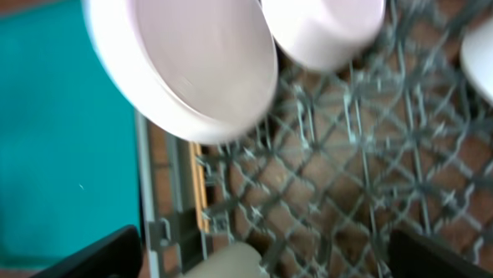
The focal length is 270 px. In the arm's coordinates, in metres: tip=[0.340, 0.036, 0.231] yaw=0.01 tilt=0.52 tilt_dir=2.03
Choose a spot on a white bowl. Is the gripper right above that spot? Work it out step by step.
White bowl: pixel (185, 45)
Where the gripper would land: (313, 178)
Gap right in the picture ≈ -0.085 m
Gap up in the picture ≈ 0.111 m
Picture right, in the arm's axes = (cos(yaw), sin(yaw)) = (cos(0.01), sin(0.01)) = (1.000, 0.010)
Picture up, in the arm's axes = (-sin(yaw), cos(yaw)) = (-0.010, 1.000)
Move = gap right × picture right + gap up × picture up = -0.085 × (1.000, 0.010) + 0.111 × (-0.010, 1.000) = (-0.086, 0.110) m
Goal = tip + move = (0.340, 0.036) + (-0.086, 0.110) = (0.254, 0.146) m
Length of the move = √((-0.086)² + 0.110²) = 0.140 m
Lined up (within 0.02 m)? 0.140 ≥ 0.02, so no
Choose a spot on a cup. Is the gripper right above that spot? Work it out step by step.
Cup: pixel (326, 23)
Where the gripper would land: (313, 178)
Gap right in the picture ≈ 0.018 m
Gap up in the picture ≈ 0.133 m
Picture right, in the arm's axes = (cos(yaw), sin(yaw)) = (cos(0.01), sin(0.01)) = (1.000, 0.010)
Picture up, in the arm's axes = (-sin(yaw), cos(yaw)) = (-0.010, 1.000)
Move = gap right × picture right + gap up × picture up = 0.018 × (1.000, 0.010) + 0.133 × (-0.010, 1.000) = (0.017, 0.133) m
Goal = tip + move = (0.340, 0.036) + (0.017, 0.133) = (0.357, 0.169) m
Length of the move = √(0.017² + 0.133²) = 0.134 m
Lined up (within 0.02 m)? 0.134 ≥ 0.02, so no
